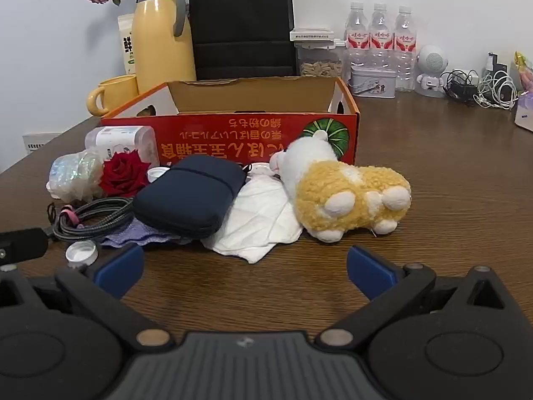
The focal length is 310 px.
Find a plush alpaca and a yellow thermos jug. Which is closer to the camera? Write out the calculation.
Plush alpaca: at (342, 193), depth ≈ 22.4 cm
Yellow thermos jug: at (162, 40), depth ≈ 60.3 cm
Depths: 22.4 < 60.3
Closer: plush alpaca
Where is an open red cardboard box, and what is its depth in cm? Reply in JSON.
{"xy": [229, 137], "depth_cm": 36.2}
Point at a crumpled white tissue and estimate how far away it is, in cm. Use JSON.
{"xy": [258, 222], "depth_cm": 26.6}
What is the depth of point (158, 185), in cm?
25.1
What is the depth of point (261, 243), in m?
0.245
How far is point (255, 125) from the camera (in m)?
0.349
